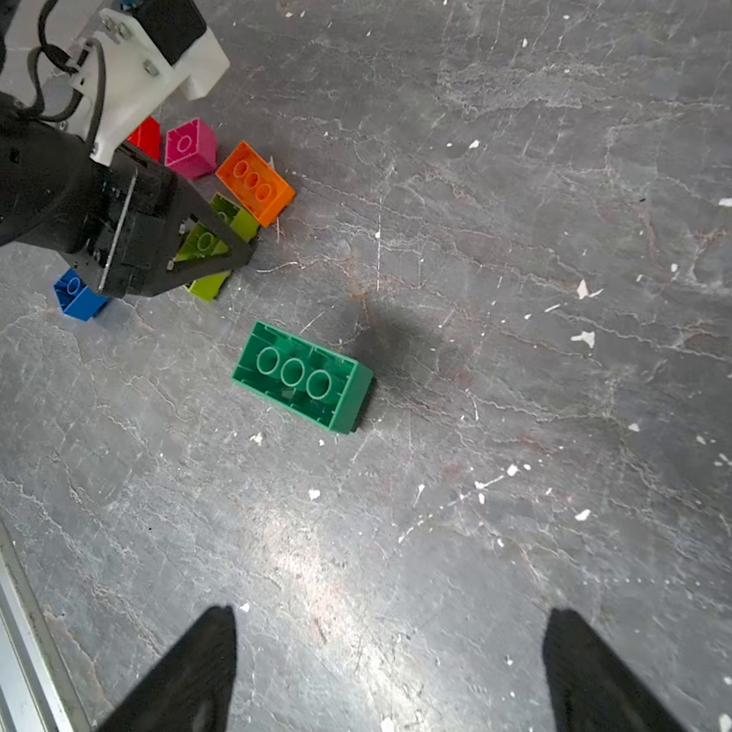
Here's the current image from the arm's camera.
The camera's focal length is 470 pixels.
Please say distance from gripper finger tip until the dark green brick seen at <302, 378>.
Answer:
14.9 cm.
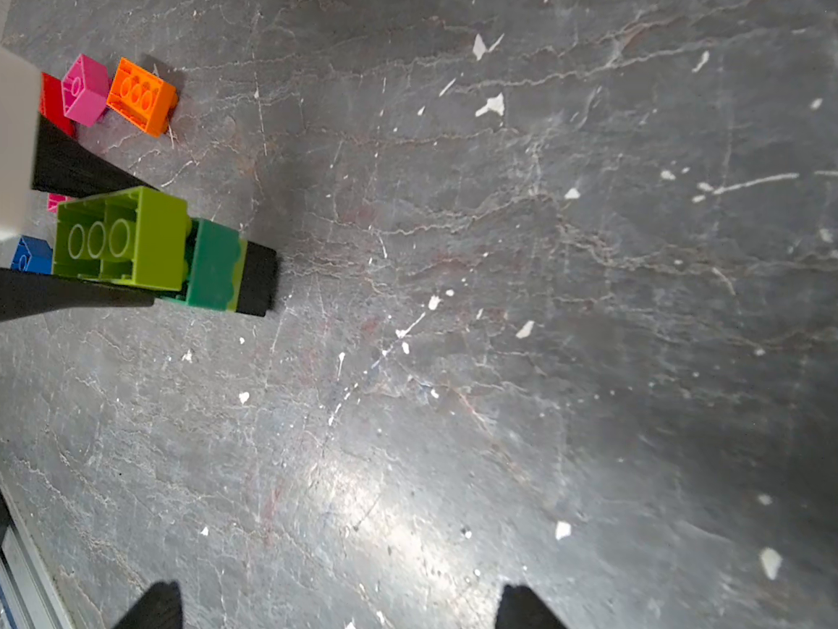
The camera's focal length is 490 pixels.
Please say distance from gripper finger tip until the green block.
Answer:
14.1 cm.
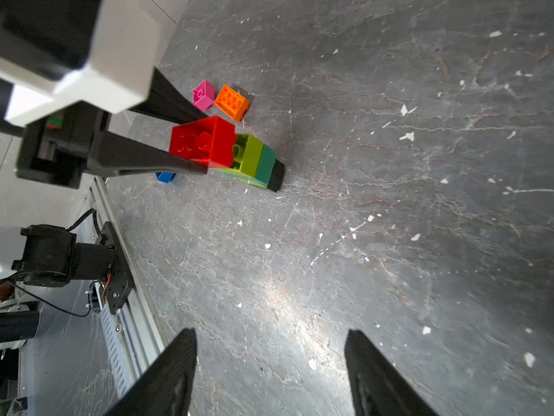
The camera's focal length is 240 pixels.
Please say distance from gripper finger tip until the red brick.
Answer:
14.3 cm.
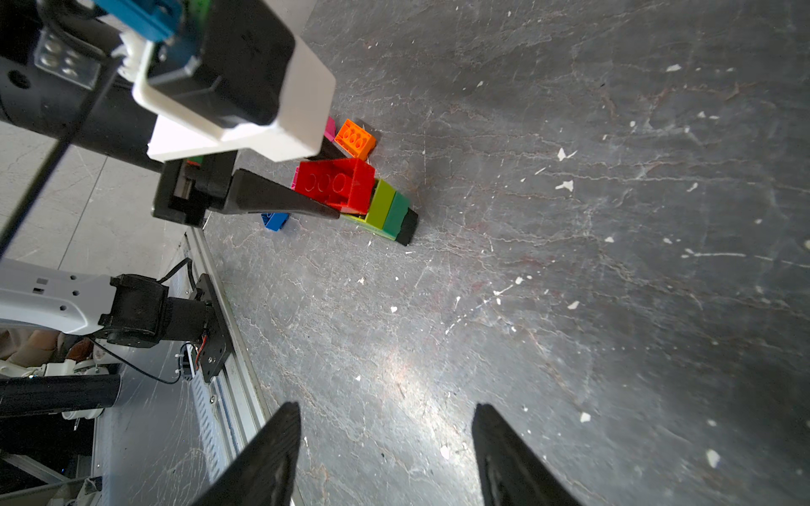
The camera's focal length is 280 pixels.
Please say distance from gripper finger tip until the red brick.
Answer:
14.5 cm.
